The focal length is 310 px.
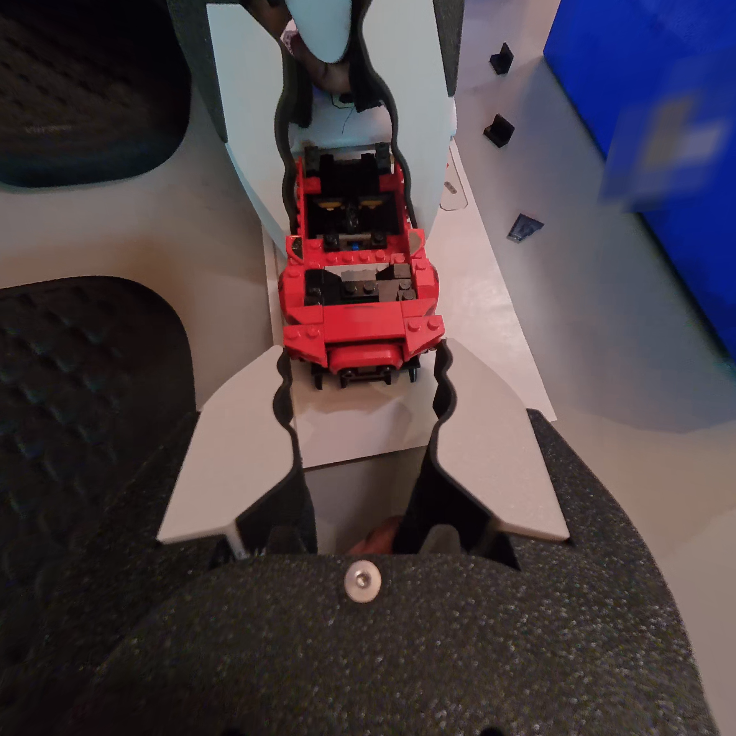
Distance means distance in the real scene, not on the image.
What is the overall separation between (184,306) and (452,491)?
16.3cm

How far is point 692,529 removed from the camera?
0.453ft

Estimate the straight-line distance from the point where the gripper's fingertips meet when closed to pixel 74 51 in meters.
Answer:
0.262

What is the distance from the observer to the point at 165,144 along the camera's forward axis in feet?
0.617

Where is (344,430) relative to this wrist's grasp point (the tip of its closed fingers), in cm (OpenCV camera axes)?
(-1.0, 4.0, 0.3)

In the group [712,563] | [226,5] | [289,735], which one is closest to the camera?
[289,735]

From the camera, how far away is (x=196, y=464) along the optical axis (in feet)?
0.241

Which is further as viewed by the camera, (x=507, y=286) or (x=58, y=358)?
(x=507, y=286)

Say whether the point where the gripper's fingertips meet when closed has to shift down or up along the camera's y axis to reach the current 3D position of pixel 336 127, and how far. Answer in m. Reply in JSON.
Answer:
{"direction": "up", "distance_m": 0.141}

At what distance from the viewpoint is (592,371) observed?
159 millimetres

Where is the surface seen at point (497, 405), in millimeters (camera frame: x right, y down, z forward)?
(38, 11, 91)

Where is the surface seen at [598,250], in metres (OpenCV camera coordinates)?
(0.135, -0.069, 0.181)

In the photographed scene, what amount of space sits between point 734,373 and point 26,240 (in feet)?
1.277

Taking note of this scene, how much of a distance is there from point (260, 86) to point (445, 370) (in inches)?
5.22

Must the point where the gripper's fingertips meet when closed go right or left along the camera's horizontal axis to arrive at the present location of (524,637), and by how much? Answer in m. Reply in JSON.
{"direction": "right", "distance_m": 0.023}

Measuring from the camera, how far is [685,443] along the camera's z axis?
0.490ft

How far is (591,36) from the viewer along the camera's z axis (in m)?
0.187

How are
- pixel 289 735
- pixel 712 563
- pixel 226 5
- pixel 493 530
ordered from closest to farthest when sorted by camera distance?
pixel 289 735
pixel 493 530
pixel 226 5
pixel 712 563

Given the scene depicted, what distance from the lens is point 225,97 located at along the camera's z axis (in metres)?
0.124

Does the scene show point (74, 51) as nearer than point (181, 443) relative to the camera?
No

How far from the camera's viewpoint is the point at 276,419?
0.087 meters

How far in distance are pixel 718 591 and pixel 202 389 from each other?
246mm

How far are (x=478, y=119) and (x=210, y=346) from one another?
227mm

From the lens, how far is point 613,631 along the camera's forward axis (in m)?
0.047

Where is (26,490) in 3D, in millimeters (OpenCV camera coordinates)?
(-132, 47, 119)

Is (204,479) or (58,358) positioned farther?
(58,358)

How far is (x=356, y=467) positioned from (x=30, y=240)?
221mm
